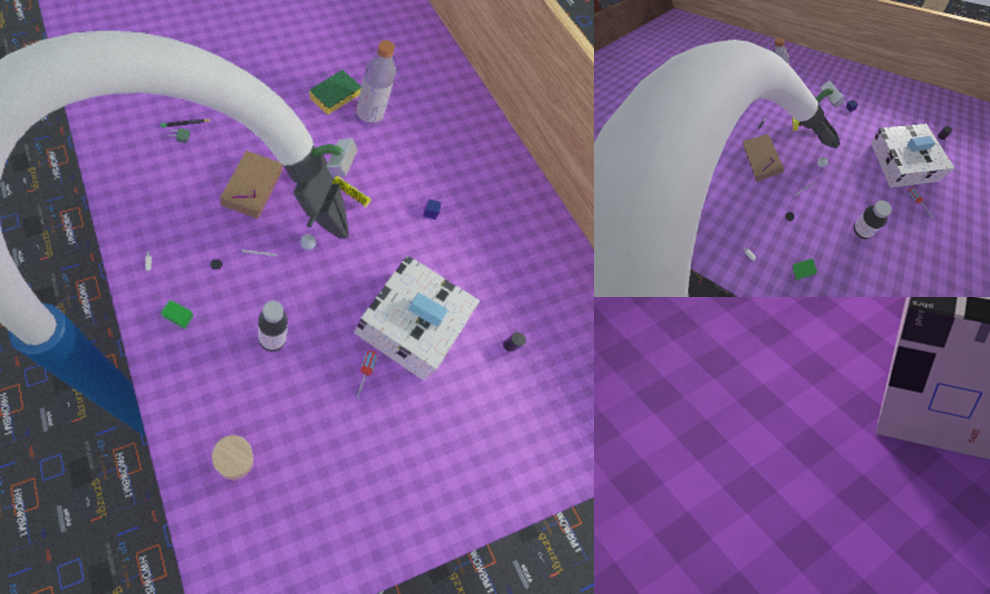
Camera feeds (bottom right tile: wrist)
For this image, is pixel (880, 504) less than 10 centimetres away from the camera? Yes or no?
No

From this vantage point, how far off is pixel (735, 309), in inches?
11.3 inches, roughly.

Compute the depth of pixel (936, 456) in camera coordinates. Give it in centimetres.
Depth: 23.4 centimetres.

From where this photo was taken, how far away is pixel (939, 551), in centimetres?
It's about 20.7 centimetres away.

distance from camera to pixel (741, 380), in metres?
I'd estimate 0.257 metres.

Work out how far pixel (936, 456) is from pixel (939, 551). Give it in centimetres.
About 4.6 centimetres.

